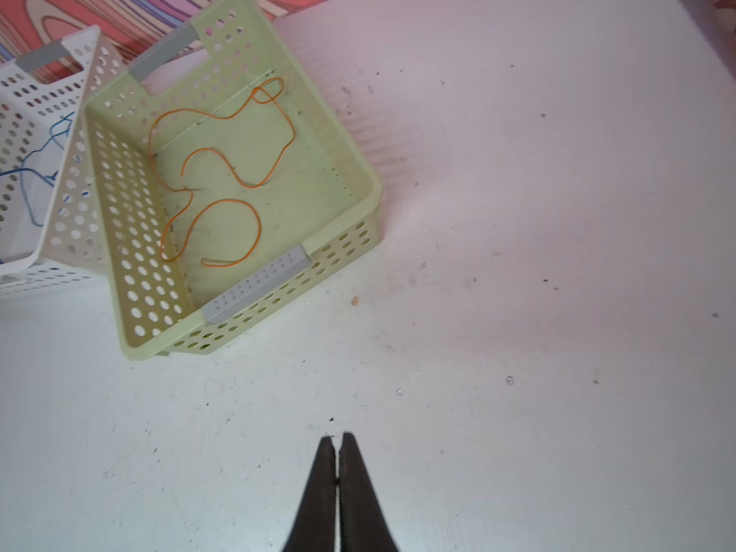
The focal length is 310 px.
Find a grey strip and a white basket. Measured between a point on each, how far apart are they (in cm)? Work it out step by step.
Grey strip: at (293, 261), depth ≈ 20.0 cm
White basket: at (51, 255), depth ≈ 28.4 cm
Difference across the image ≈ 23.3 cm
Depth difference = 28.4 − 20.0 = 8.4 cm
Distance = √(difference across the image² + depth difference²) = √(23.3² + 8.4²) = 24.8 cm
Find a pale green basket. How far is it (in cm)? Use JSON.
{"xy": [336, 185], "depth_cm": 30.4}
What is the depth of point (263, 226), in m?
0.313
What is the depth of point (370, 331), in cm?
25.6
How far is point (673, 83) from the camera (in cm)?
25.0
